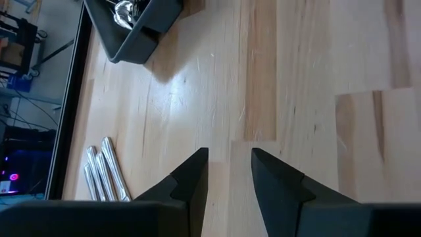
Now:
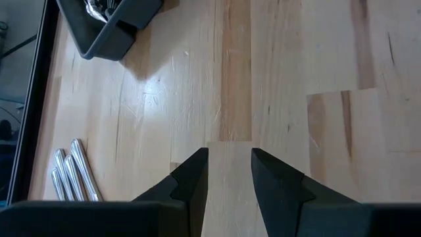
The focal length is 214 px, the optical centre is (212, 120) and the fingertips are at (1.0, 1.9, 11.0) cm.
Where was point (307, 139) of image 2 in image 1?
[335, 140]
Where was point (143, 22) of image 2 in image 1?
[165, 27]
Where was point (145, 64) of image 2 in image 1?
[171, 66]
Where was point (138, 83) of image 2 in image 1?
[165, 84]
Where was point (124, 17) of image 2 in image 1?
[147, 23]
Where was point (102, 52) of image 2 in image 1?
[128, 56]
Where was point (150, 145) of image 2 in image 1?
[175, 143]
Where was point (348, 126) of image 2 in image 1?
[380, 126]
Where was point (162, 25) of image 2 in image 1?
[187, 29]
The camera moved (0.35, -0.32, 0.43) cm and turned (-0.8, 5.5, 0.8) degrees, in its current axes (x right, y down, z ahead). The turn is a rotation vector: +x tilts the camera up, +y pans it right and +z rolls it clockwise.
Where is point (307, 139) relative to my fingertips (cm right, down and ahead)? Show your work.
Same point in image 1: (335, 140)
Lens distortion: small
With the camera's turn undone = (335, 140) rotated by (0.8, -5.5, -0.8) degrees = (309, 135)
Disparity in y = 135 - 139 = -4 px, too small to triangulate
Depth ~ 15.6 cm
Right of the camera = (x - centre x) * depth / focal length = (307 - 212) * 15.6 / 214 = 6.9 cm
Down from the camera = (y - centre y) * depth / focal length = (139 - 120) * 15.6 / 214 = 1.4 cm
Offset = (right, down, depth) - fingertips = (6.9, 1.4, 15.6) - (1.0, 1.9, 11.0) = (5.9, -0.5, 4.6) cm
Between the fingers? no
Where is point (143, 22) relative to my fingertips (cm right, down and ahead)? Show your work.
Same point in image 1: (165, 27)
Lens distortion: small
With the camera's turn undone = (165, 27) rotated by (0.8, -5.5, -0.8) degrees = (141, 22)
Disparity in x = 141 - 143 = -2 px, too small to triangulate
Depth ~ 26.9 cm
Right of the camera ~ -8.7 cm
Down from the camera ~ -12.5 cm
Offset = (right, down, depth) - fingertips = (-8.7, -12.5, 26.9) - (1.0, 1.9, 11.0) = (-9.7, -14.4, 15.9) cm
Between the fingers? no
